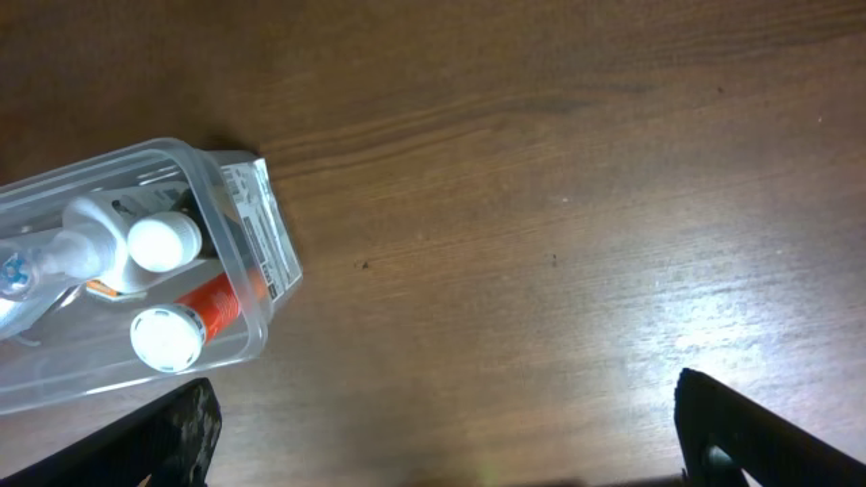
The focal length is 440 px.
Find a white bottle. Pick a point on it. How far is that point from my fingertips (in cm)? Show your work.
Where the fingertips would meet: pixel (428, 403), depth: about 9.5 cm
White bottle: pixel (85, 254), depth: about 22.5 cm
Ahead = object depth - fingertip depth = 22.5 - 9.5 = 13.0 cm
Right of the fingertips: about -17.8 cm
Down from the fingertips: about -2.8 cm
Straight-line distance = sqrt(ahead^2 + right^2 + down^2) = sqrt(13.0^2 + (-17.8)^2 + (-2.8)^2) = 22.2 cm
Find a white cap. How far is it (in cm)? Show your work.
Pixel: (164, 241)
Opposite edges: (155, 214), (173, 268)
Size in pixels = sqrt((173 - 155)^2 + (268 - 214)^2) = 57 px
Real size: about 2.9 cm
Distance from the camera = focal length * real size / size in pixels = 440 * 2.9 / 57 = 22.4 cm
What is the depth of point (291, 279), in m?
0.319
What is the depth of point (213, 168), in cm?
24.4
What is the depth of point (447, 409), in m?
0.365
